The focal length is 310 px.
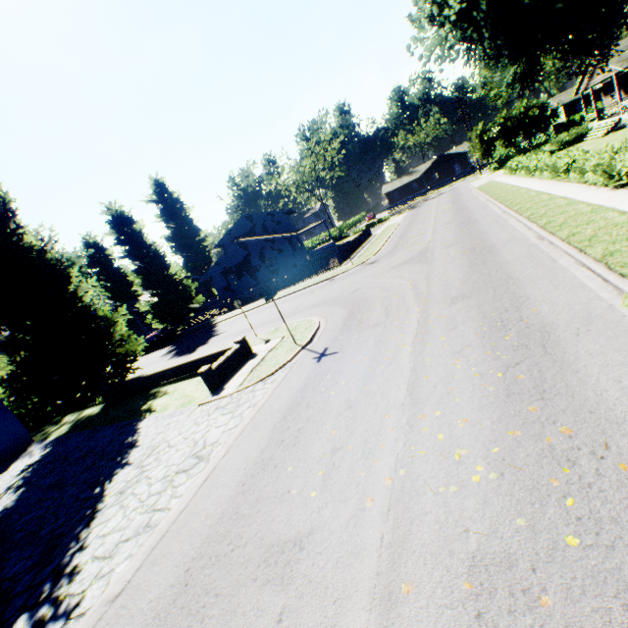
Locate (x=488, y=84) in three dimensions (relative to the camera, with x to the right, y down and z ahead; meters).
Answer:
(29.62, -38.97, 53.41)

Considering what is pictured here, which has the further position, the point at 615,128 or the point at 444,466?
the point at 615,128

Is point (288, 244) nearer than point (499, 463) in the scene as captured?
No

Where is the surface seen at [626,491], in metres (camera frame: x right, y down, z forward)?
(3.30, 1.87, 3.32)

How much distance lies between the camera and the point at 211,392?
39.4 feet

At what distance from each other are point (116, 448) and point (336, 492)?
10049 millimetres

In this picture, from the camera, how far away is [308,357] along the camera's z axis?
36.1 ft

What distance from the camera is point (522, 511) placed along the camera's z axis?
3.57 m

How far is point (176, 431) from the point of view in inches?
407

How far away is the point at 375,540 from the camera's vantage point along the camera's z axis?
404 centimetres

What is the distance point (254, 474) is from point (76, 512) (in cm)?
584

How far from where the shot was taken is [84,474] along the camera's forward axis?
34.4 feet

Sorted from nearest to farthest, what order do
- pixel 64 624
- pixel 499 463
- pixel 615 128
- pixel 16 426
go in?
pixel 499 463
pixel 64 624
pixel 16 426
pixel 615 128

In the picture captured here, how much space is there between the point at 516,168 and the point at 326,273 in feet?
65.6

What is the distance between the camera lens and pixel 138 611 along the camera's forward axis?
15.2 feet

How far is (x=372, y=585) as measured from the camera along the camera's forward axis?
357 cm

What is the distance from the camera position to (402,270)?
54.0ft

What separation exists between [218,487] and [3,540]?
7571 mm

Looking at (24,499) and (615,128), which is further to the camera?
(615,128)

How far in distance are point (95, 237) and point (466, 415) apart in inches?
2742

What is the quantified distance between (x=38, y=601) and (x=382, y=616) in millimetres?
6569

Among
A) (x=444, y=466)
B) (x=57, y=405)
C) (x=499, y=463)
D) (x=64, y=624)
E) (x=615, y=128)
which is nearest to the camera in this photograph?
(x=499, y=463)

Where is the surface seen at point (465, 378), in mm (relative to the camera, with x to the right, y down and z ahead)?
(2980, 1263, 6172)
